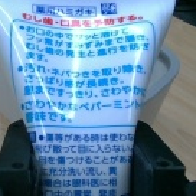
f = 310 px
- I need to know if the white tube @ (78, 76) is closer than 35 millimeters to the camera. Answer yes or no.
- no
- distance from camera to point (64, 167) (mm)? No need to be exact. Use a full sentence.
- From the lens, point (64, 167) is about 81 millimeters away.
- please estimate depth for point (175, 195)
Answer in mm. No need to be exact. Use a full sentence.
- Point (175, 195) appears at a camera distance of 74 millimeters.
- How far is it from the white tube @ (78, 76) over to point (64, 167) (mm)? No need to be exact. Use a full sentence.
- The white tube @ (78, 76) and point (64, 167) are 24 millimeters apart.
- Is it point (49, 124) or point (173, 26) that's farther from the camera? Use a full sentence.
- For point (49, 124) versus point (173, 26), the deeper object is point (173, 26).
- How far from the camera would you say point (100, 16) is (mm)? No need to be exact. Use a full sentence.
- From the viewpoint of this photo, point (100, 16) is 87 millimeters away.
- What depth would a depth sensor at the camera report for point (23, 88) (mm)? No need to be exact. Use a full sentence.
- From the look of it, point (23, 88) is 82 millimeters from the camera.
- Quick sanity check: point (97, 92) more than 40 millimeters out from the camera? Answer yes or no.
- yes
